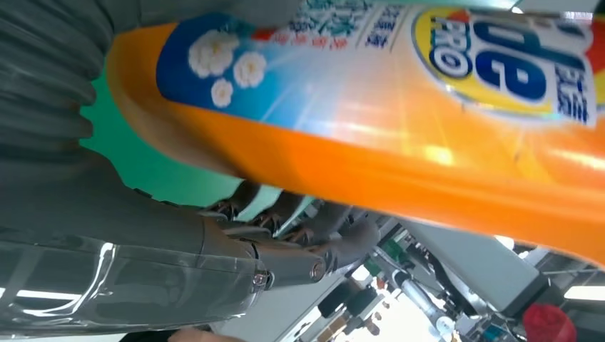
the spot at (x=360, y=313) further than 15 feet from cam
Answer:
no
